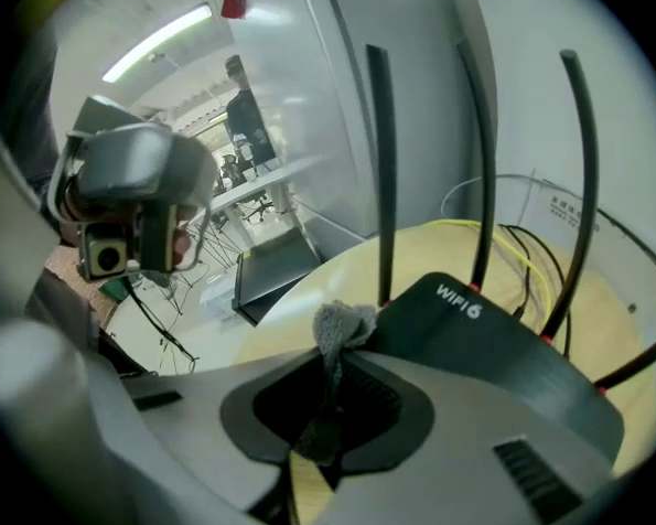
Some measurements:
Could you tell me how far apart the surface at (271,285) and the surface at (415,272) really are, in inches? Somewhere around 21.9 inches.
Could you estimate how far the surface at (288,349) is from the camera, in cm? It's 17.7 centimeters away.
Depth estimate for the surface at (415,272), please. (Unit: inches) It's 8.1 inches away.
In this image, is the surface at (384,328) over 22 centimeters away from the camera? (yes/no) no
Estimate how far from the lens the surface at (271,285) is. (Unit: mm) It's 640 millimeters away.
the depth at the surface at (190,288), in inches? Its depth is about 68.7 inches.
